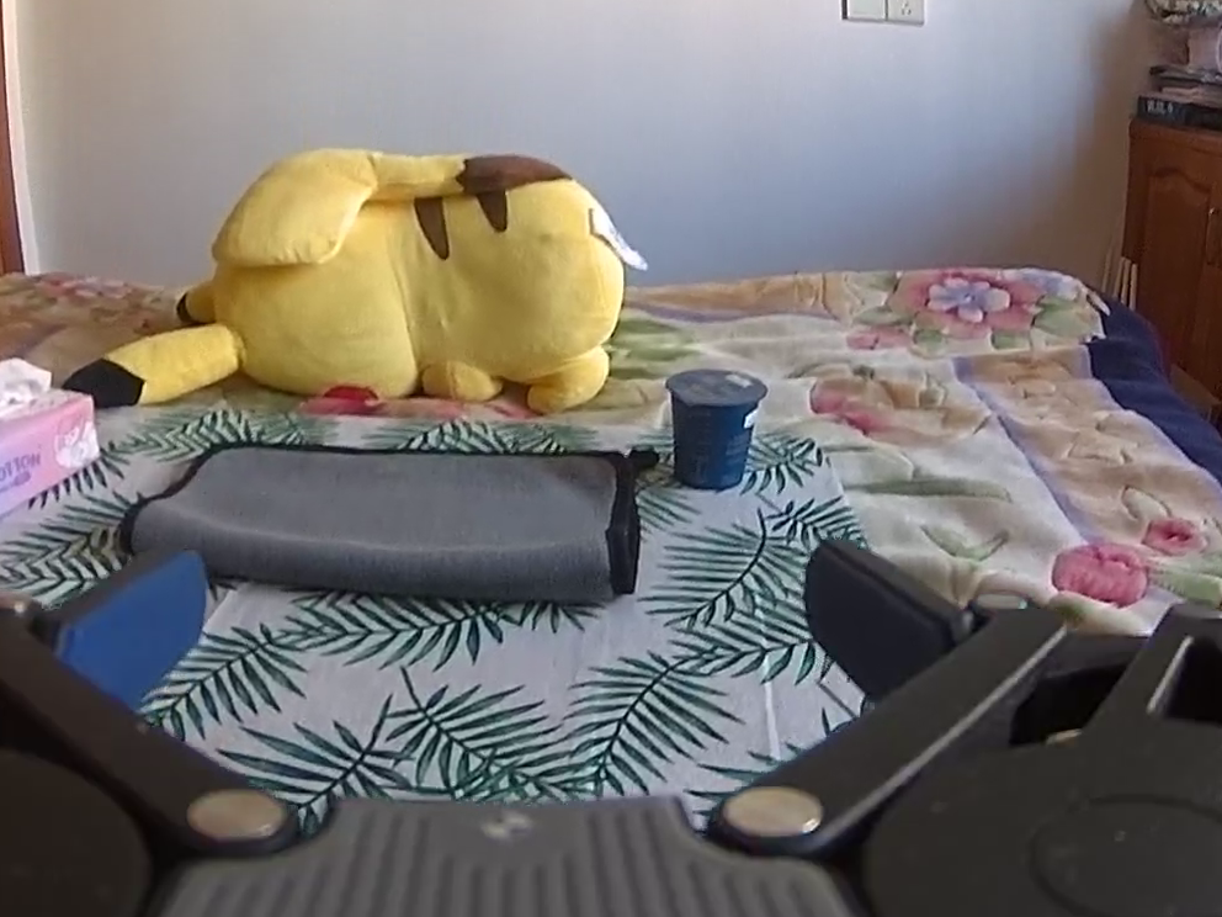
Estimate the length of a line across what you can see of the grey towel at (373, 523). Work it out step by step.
Actual span ≈ 29.8 cm
Edge pixels: (130, 518), (638, 529)
Span in the image = √((638 − 130)² + (529 − 518)²) = 508 px
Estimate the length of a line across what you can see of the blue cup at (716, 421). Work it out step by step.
Actual span ≈ 8.0 cm
Edge pixels: (716, 370), (716, 489)
Span in the image = 489 − 370 = 119 px
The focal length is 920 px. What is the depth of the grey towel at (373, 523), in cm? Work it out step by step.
Depth = focal length × actual span / span in the image = 920 × 29.8 / 508 = 54.0 cm
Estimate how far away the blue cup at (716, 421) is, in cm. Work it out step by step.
Depth = focal length × actual span / span in the image = 920 × 8.0 / 119 = 61.8 cm
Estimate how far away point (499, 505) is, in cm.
55.5
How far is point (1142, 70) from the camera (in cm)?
151.6
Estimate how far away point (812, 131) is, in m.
1.686
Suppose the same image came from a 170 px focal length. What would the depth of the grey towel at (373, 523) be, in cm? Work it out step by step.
Depth = focal length × actual span / span in the image = 170 × 29.8 / 508 = 10.0 cm
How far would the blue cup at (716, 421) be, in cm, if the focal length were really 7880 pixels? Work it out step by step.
Depth = focal length × actual span / span in the image = 7880 × 8.0 / 119 = 529.7 cm
